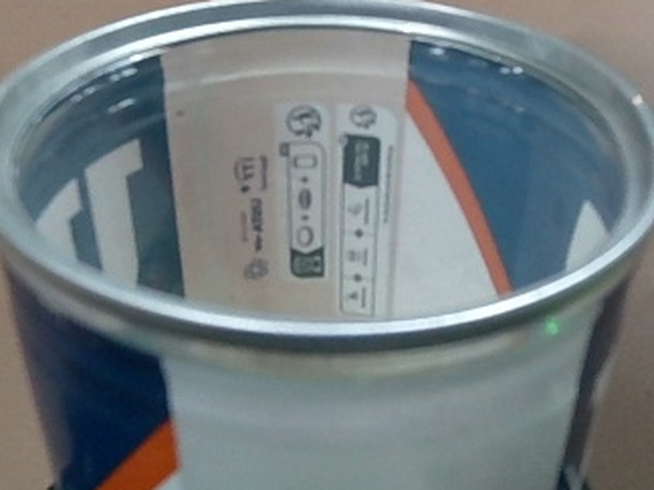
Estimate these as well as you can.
Find which of the point at (323, 458) and the point at (356, 210) lies farther from the camera. Reply in plain English. -> It would be the point at (356, 210).
How far off is the point at (97, 5) from whoever took this picture? Reply in plain English. -> That's 46.0 cm.
Calculate the distance from the point at (97, 5) to the point at (598, 196). Reply in plain English. -> Around 40.1 cm, point to point.
How far away does the point at (63, 206) sit from the point where this was shot? Reply in plain English. -> Approximately 13.2 cm.
how far between the point at (323, 458) and the point at (235, 126)
Reply in plain English. -> Around 8.0 cm, point to point.
Depth-wise, the point at (235, 126) or the point at (598, 196): which comes first? Reply in plain English. -> The point at (598, 196).
If I'm looking through this camera, how far away is the point at (144, 138)? Reply in plain English. -> The camera is 14.3 cm from the point at (144, 138).
